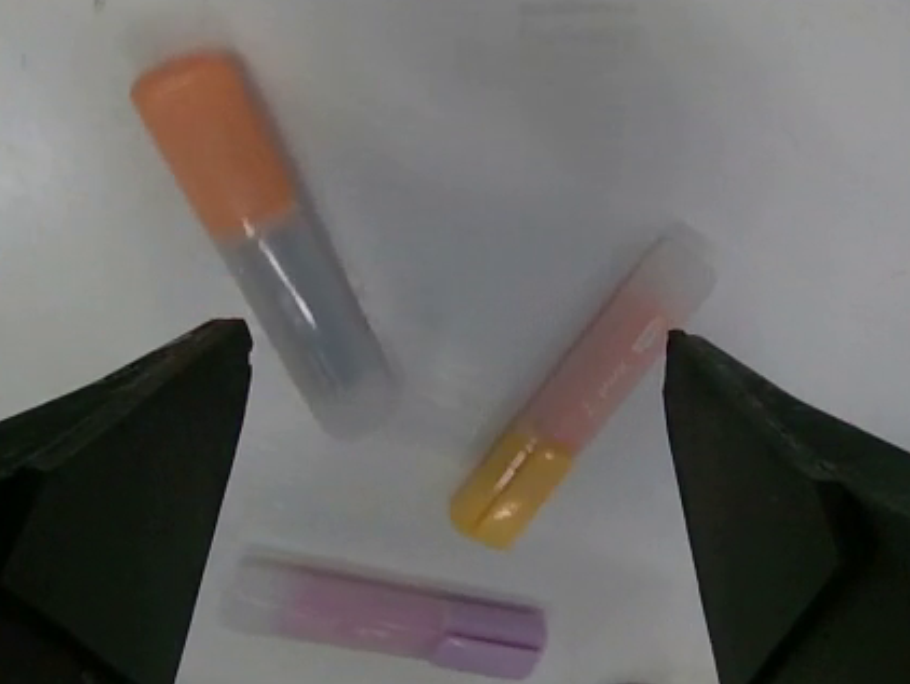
### Would you mind estimating how wide the orange highlighter is? Give it in inches. Answer in a sentence.
The width of the orange highlighter is 1.1in.

